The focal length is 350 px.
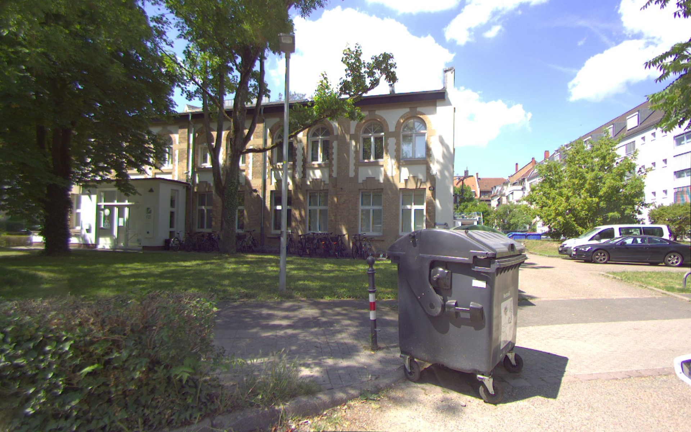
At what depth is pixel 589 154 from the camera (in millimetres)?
27183

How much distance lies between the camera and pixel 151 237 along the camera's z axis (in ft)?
62.7

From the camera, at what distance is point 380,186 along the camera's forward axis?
18.0 meters

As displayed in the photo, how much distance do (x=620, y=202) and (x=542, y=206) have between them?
4.83m

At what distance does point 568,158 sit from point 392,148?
18582mm

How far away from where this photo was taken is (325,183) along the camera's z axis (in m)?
18.6

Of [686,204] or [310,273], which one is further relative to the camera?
[686,204]

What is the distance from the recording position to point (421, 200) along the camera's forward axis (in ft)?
57.6

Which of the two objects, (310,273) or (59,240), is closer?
(310,273)

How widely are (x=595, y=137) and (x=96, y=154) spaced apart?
34.6 m

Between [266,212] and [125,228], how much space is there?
7.99 meters

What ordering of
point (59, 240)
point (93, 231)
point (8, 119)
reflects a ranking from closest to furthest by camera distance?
1. point (8, 119)
2. point (59, 240)
3. point (93, 231)

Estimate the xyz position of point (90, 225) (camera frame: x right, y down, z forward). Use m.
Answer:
(-14.80, 0.39, 20.31)

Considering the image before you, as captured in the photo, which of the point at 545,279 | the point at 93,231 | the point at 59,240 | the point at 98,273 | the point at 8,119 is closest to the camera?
the point at 98,273

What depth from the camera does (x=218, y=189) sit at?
13848 mm

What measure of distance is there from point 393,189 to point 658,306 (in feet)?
39.6

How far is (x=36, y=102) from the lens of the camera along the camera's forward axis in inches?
506

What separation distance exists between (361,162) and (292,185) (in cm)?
397

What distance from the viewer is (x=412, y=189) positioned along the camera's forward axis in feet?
59.3

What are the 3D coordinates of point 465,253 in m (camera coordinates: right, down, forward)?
(0.97, 0.28, 2.95)

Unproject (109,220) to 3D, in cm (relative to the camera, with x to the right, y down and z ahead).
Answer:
(-1490, 13, 2212)

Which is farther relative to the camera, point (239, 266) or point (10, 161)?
point (10, 161)

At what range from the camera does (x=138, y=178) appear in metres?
19.1
